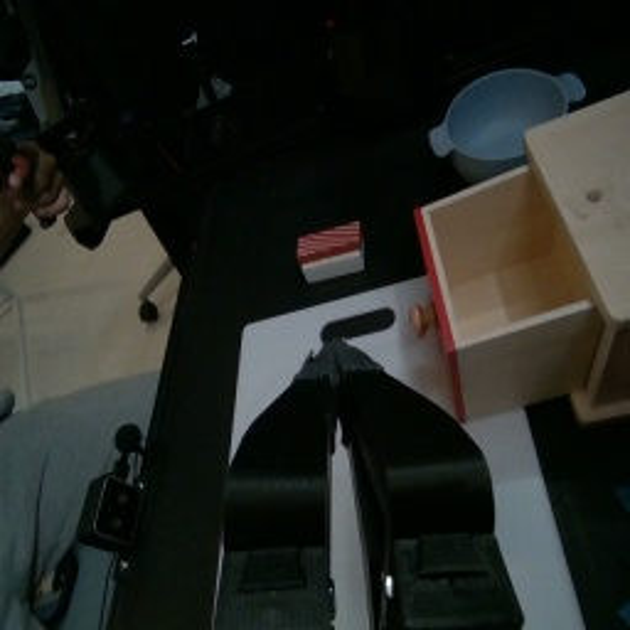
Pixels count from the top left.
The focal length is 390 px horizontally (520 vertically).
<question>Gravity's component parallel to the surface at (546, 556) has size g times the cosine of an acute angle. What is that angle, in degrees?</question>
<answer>roughly 88 degrees</answer>
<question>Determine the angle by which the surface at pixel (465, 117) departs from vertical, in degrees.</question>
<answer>roughly 28 degrees</answer>
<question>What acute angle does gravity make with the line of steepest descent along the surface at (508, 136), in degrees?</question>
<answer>roughly 71 degrees</answer>
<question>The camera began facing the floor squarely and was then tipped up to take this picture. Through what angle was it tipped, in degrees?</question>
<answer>roughly 41 degrees</answer>
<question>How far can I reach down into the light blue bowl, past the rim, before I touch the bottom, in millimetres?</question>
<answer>roughly 41 mm</answer>
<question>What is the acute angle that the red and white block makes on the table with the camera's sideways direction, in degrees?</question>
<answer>roughly 1 degree</answer>
